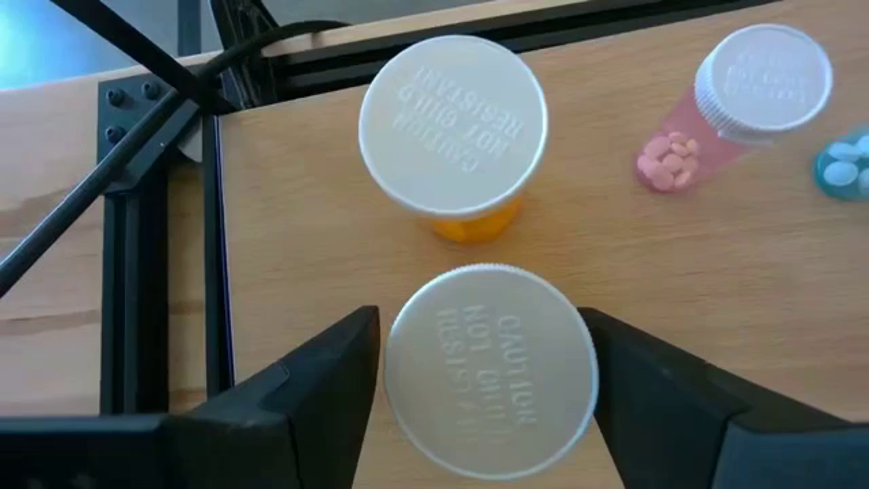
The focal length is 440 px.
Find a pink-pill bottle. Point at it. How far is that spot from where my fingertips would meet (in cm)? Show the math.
Where the fingertips would meet: pixel (478, 325), depth ≈ 11.0 cm
Pink-pill bottle: pixel (740, 101), depth ≈ 9.8 cm
Ahead = object depth - fingertip depth = 9.8 - 11.0 = -1.2 cm
Right of the fingertips ≈ 5.8 cm
Down from the fingertips ≈ -5.2 cm
Total distance = √(ahead² + right² + down²) = √((-1.2)² + 5.8² + (-5.2)²) = 7.9 cm
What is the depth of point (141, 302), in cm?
21.6
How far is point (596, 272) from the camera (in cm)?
15.7
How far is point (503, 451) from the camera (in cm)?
8.6
